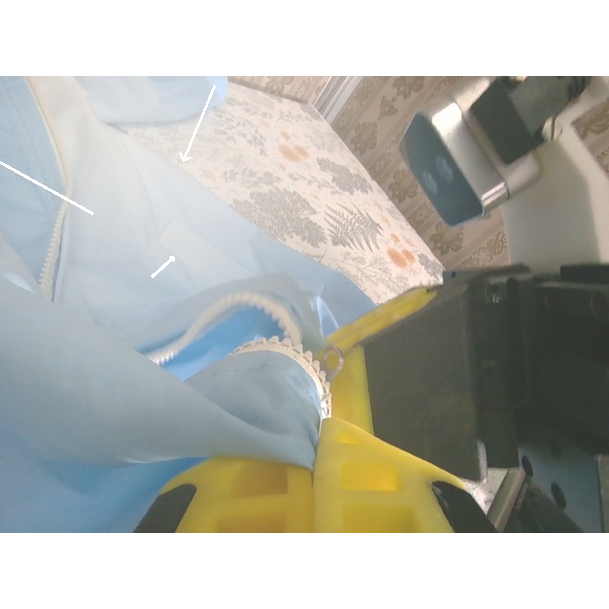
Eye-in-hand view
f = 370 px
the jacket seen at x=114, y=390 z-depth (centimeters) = 8.5
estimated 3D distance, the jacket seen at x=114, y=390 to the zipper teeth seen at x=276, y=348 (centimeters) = 3.9
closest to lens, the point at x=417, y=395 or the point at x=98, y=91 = point at x=417, y=395
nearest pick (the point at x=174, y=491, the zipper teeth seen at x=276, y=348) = point at x=174, y=491
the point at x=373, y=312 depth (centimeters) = 15.2
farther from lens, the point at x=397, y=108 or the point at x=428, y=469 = point at x=397, y=108
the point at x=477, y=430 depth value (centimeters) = 11.2
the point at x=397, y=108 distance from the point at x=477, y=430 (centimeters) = 76.4
